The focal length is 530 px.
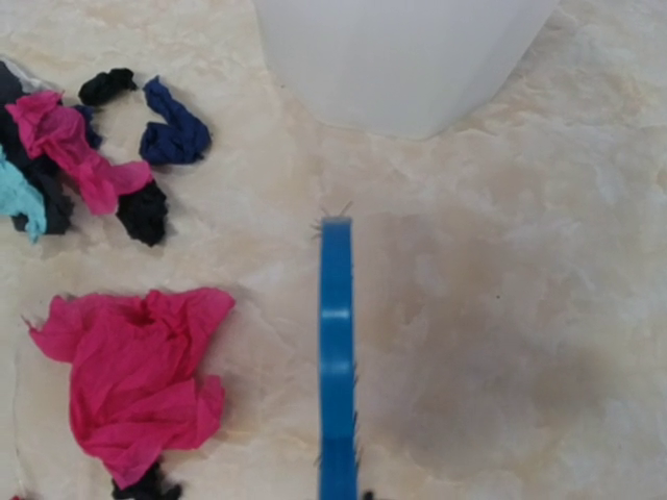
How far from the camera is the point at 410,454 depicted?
245 millimetres

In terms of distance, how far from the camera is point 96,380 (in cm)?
22.8

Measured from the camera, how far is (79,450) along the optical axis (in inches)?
9.16

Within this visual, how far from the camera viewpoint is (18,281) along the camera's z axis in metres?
0.263

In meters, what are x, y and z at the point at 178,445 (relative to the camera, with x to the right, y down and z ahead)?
(-0.066, 0.087, 0.223)

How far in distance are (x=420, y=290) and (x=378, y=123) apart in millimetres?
100

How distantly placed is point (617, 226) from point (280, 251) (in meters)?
0.207

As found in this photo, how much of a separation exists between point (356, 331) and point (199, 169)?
12.8 cm

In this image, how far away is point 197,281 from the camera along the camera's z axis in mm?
272

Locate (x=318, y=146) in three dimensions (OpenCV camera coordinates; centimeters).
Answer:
(-0.6, -6.1, 31.1)

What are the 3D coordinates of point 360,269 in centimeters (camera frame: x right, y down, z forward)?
(1.7, 1.0, 28.2)

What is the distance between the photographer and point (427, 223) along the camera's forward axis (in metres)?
0.296

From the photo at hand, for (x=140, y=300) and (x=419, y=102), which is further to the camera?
(x=419, y=102)

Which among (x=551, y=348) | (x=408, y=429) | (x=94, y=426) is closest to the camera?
(x=94, y=426)

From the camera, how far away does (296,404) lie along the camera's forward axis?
0.824 ft

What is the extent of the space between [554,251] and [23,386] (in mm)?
298

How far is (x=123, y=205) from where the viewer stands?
0.268m

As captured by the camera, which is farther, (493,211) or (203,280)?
(493,211)

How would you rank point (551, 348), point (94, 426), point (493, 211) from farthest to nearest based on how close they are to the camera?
1. point (493, 211)
2. point (551, 348)
3. point (94, 426)

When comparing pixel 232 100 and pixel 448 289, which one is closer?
pixel 448 289

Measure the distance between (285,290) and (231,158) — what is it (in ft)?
0.282

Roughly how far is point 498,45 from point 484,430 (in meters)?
0.191

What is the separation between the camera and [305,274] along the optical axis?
0.912ft
